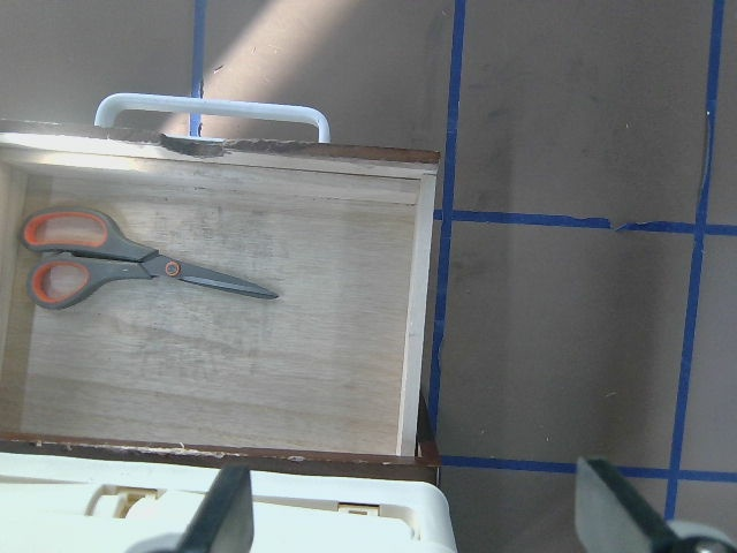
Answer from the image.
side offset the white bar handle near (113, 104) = Left: 192 millimetres.
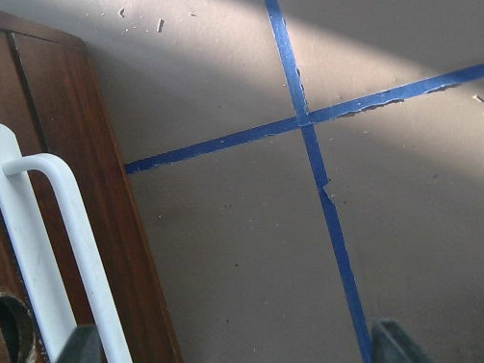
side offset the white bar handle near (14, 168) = Left: 106 millimetres.
